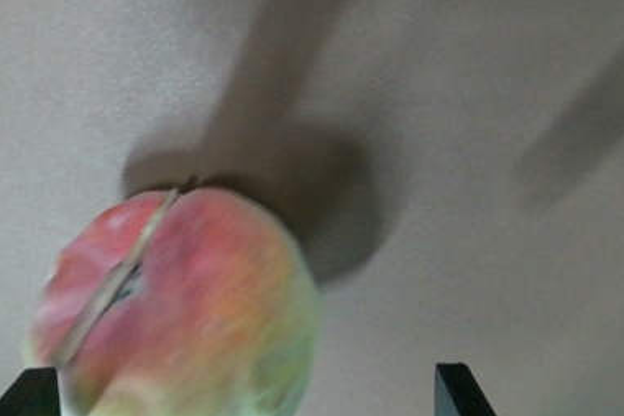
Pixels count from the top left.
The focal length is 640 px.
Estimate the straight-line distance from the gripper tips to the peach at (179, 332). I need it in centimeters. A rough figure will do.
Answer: 3
